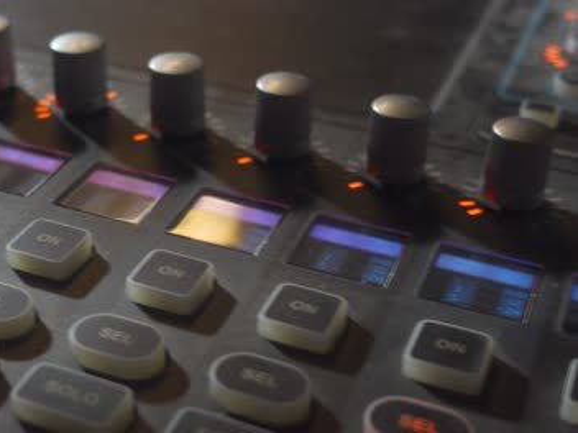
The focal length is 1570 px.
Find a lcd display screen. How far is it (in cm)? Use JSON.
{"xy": [350, 251], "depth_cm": 24.7}
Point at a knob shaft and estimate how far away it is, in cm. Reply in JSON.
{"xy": [518, 164], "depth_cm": 25.1}
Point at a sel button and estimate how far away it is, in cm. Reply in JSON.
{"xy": [261, 389], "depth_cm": 21.3}
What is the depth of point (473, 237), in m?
0.250
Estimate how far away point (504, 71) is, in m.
0.304
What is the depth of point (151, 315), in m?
0.231
